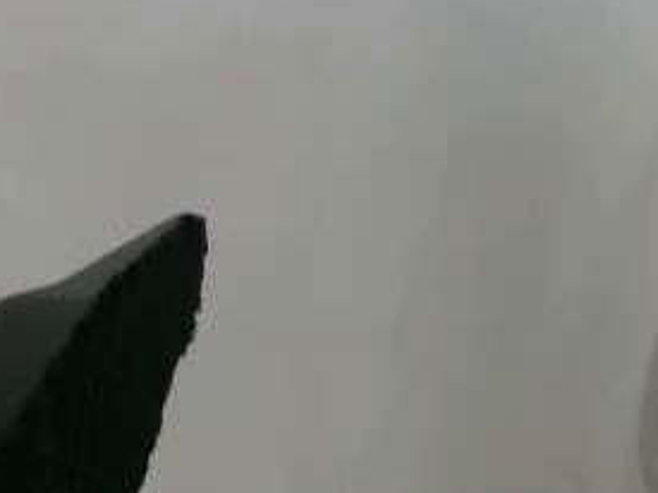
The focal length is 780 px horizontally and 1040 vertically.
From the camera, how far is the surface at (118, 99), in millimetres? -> Roughly 550 millimetres from the viewpoint.
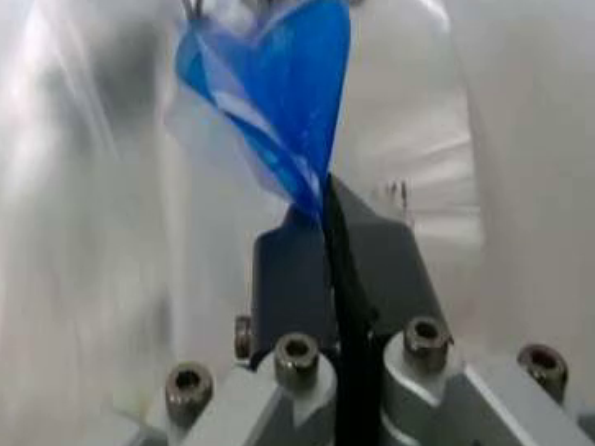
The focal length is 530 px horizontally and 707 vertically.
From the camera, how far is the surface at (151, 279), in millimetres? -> Roughly 442 millimetres from the viewpoint.
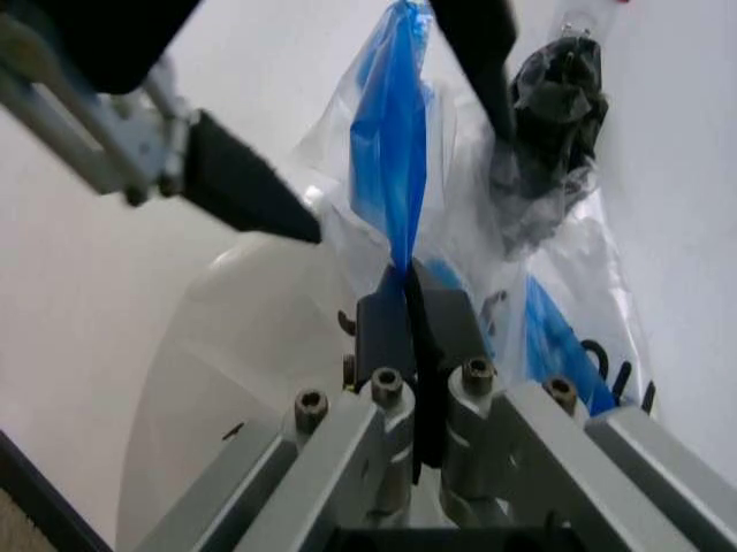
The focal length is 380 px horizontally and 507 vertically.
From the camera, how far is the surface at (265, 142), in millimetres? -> Roughly 386 millimetres from the viewpoint.
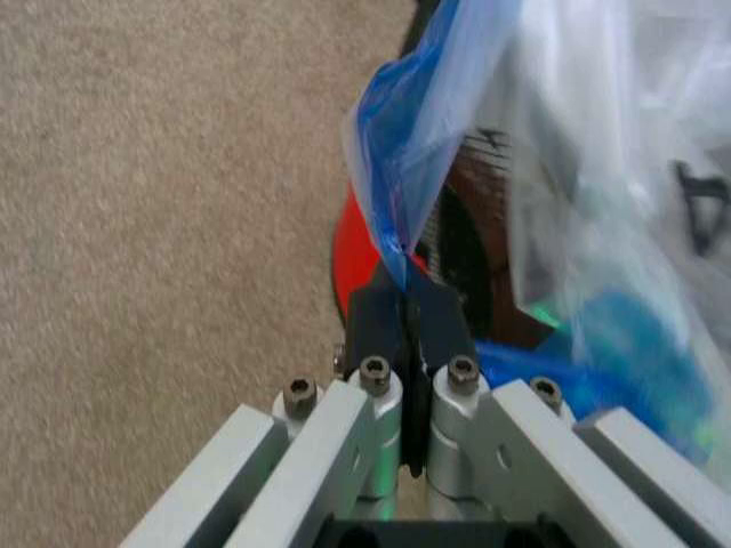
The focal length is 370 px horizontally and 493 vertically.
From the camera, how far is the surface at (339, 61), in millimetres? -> Roughly 425 millimetres from the viewpoint.
